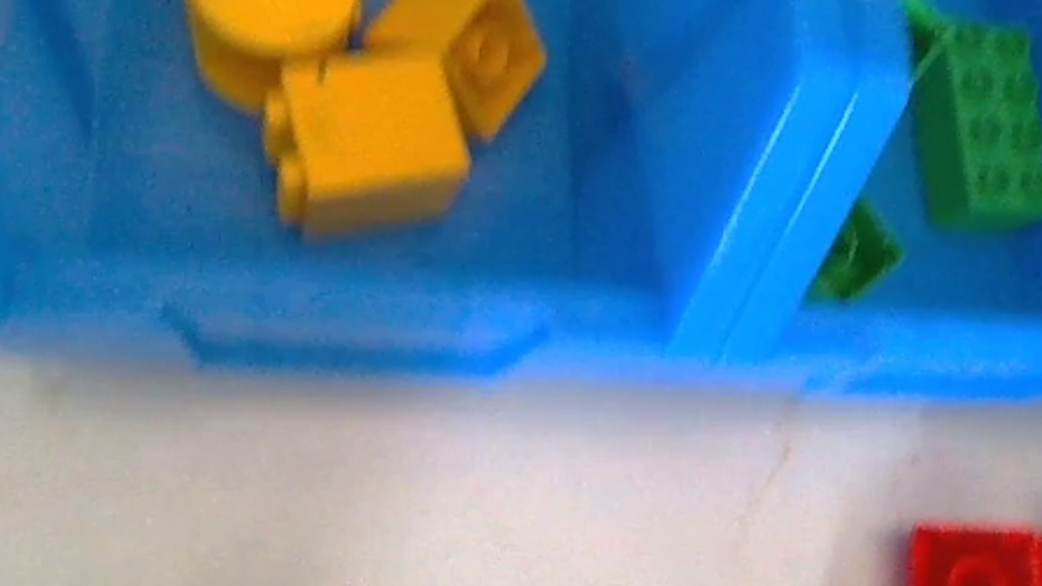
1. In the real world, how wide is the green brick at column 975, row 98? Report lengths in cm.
3.8 cm.
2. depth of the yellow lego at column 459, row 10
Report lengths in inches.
9.1 in.
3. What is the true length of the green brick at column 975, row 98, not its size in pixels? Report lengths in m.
0.064 m.
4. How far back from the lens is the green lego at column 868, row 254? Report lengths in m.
0.257 m.
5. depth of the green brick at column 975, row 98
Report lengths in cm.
28.0 cm.
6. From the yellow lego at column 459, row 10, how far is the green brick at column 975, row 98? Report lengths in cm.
16.3 cm.
